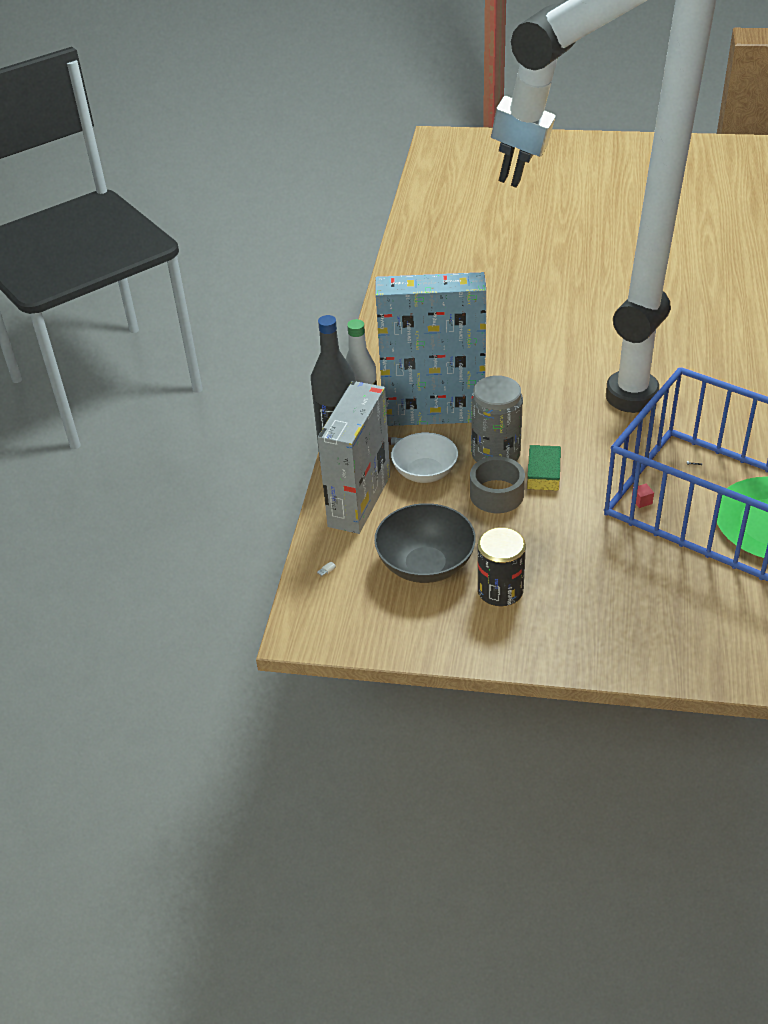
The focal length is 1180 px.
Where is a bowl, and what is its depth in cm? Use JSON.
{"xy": [424, 457], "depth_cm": 213.3}
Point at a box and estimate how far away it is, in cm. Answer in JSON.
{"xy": [431, 345], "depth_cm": 208.3}
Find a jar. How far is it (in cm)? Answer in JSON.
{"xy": [496, 418], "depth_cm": 202.3}
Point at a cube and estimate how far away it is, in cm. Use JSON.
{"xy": [644, 496], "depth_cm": 200.3}
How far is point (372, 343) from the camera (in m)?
2.404
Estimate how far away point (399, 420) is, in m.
2.200
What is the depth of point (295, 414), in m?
3.222
